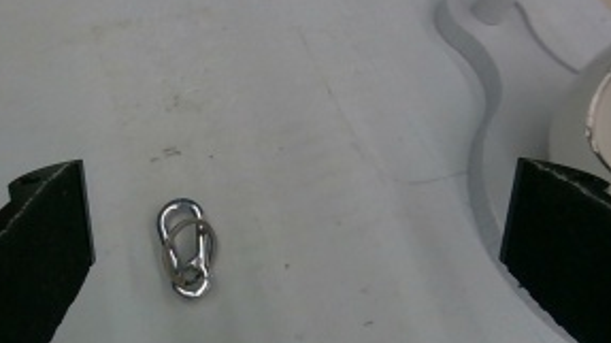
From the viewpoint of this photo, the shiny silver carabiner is 23cm away.
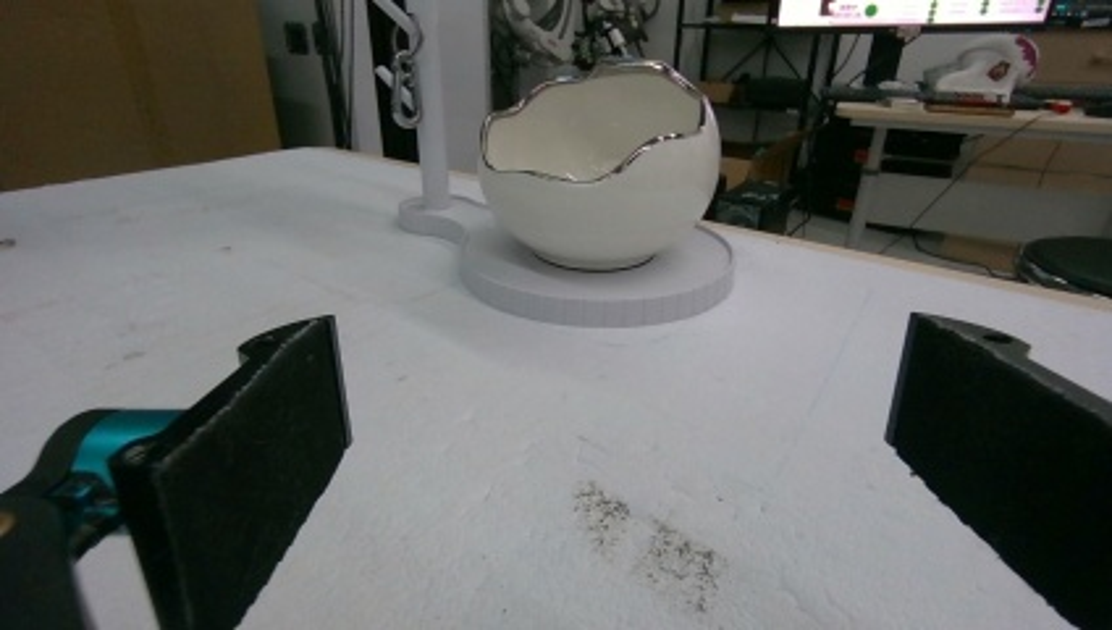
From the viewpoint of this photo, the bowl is 37cm away.
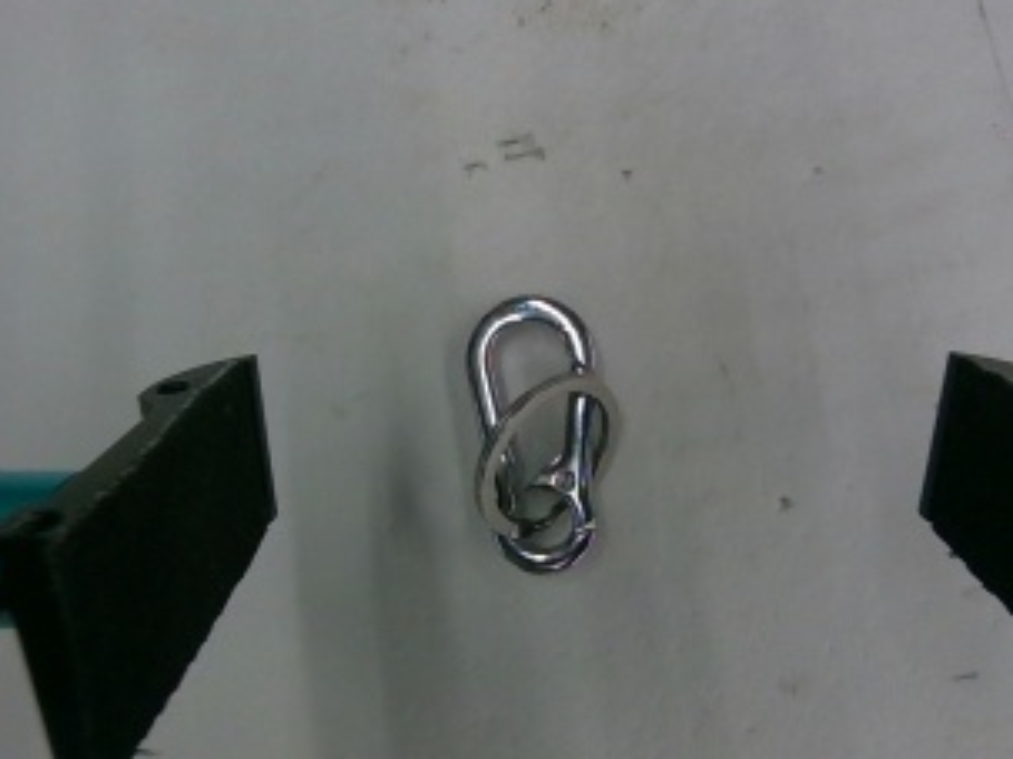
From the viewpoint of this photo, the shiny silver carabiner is 13cm away.
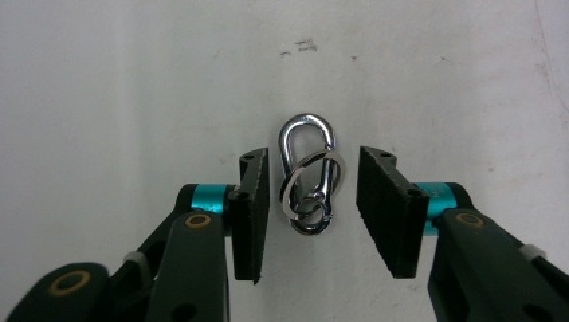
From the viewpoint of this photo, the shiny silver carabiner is 12cm away.
